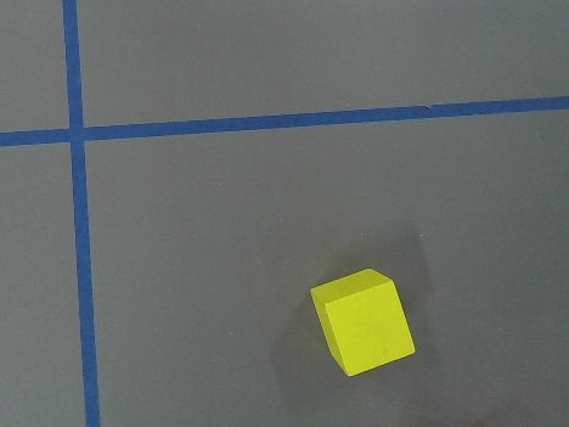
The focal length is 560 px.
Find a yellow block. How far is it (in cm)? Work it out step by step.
Pixel: (359, 308)
Opposite edges: (348, 276), (378, 365)
Apparent span = √((378 − 348)² + (365 − 276)²) = 94 px
Physical span ≈ 6.2 cm
Depth = focal length × physical span / apparent span = 560 × 6.2 / 94 = 36.9 cm
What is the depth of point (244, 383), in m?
0.413
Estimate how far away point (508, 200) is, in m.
0.439
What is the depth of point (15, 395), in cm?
39.8
